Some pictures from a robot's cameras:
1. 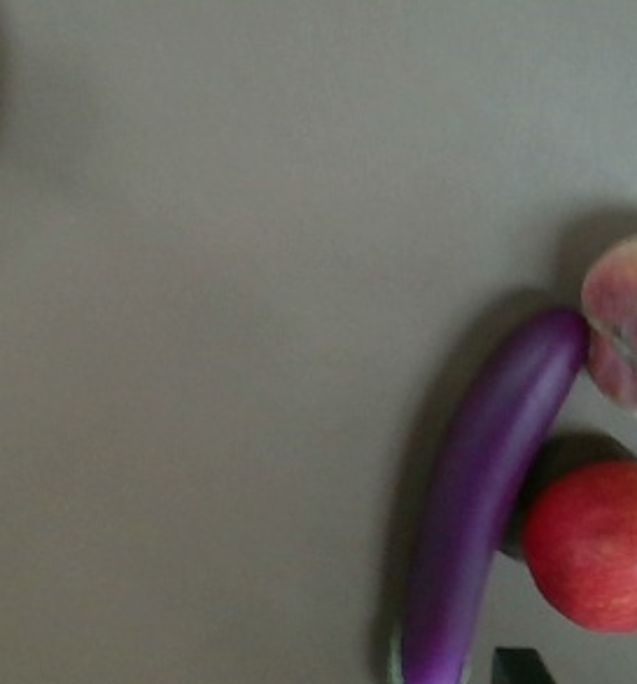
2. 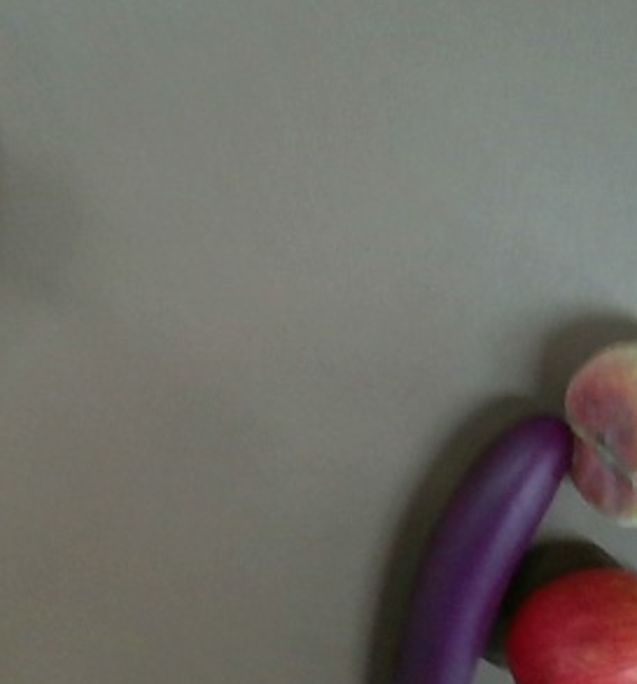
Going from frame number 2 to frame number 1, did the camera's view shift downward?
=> yes
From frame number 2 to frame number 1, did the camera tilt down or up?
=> down
